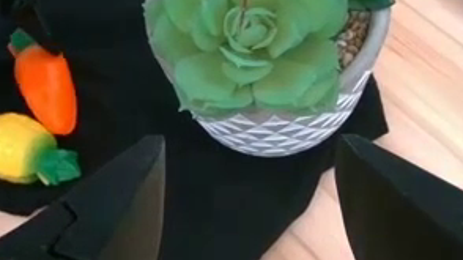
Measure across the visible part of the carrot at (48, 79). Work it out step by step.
Actual span ≈ 3.9 cm
Endpoints: (21, 89), (70, 73)
Span in the image = sqrt((70 - 21)^2 + (89 - 73)^2) = 52 px
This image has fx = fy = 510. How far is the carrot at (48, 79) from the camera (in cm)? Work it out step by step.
Distance = focal length * actual span / span in the image = 510 * 3.9 / 52 = 38.2 cm
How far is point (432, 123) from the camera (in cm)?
37.4
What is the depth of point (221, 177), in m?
0.368
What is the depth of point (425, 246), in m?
0.072
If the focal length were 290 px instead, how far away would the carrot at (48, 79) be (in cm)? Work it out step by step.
Distance = focal length * actual span / span in the image = 290 * 3.9 / 52 = 21.8 cm
